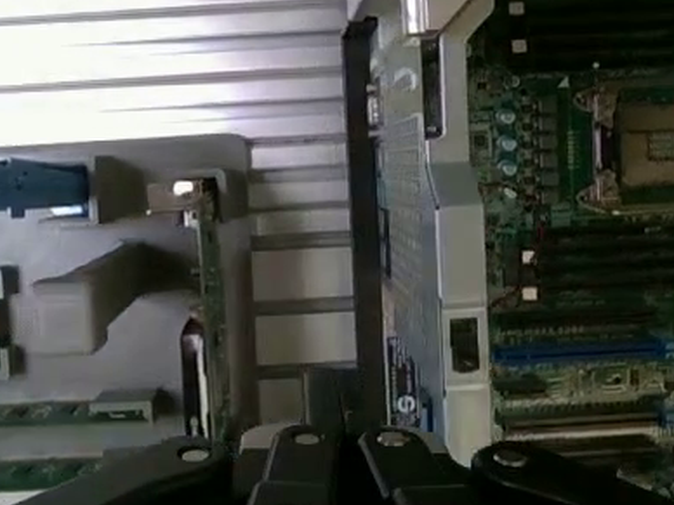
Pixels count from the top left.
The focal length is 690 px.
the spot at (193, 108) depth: 398 millimetres
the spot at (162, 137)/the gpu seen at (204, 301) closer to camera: The gpu seen at (204, 301)
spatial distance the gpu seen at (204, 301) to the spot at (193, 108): 133 millimetres
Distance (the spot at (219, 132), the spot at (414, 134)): 165 millimetres
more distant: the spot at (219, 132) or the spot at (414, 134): The spot at (219, 132)
